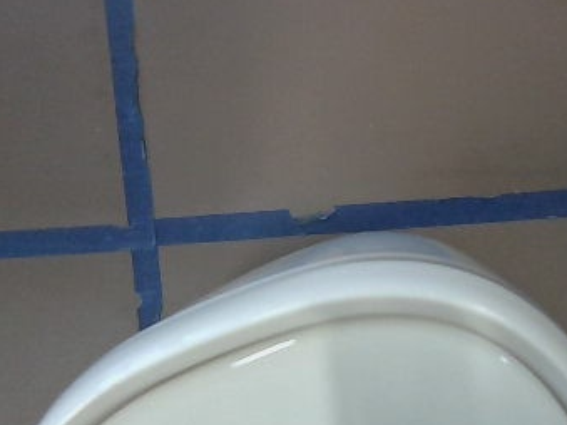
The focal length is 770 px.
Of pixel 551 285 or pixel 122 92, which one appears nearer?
pixel 551 285

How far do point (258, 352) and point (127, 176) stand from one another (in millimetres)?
145

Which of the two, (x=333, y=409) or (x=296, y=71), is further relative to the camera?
(x=296, y=71)

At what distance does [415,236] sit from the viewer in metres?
0.27

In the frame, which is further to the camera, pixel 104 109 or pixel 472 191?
pixel 104 109

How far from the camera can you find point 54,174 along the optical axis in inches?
11.40

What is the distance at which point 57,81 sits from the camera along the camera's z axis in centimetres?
28.6

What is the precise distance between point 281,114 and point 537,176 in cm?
9.1

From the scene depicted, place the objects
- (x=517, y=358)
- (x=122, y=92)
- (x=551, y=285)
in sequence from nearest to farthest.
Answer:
(x=517, y=358)
(x=551, y=285)
(x=122, y=92)

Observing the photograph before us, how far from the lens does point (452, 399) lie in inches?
5.90

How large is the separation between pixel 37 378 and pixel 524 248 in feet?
0.61

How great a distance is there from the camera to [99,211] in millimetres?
288

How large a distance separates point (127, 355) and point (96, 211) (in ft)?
0.45

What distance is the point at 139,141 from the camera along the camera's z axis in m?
0.28

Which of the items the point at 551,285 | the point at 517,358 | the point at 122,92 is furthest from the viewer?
the point at 122,92

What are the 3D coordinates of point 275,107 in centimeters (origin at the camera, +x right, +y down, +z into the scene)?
(-0.3, -3.6, 27.4)

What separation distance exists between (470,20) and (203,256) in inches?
4.89

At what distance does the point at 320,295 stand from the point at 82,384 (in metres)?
0.05

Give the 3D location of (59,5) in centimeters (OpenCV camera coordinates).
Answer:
(-7.6, -7.1, 28.4)

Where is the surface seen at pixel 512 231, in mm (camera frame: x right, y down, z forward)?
(80, 6, 263)

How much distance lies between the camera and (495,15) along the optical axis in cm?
25.9

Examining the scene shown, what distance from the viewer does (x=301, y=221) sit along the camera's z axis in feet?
0.90

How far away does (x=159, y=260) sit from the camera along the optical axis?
286 millimetres
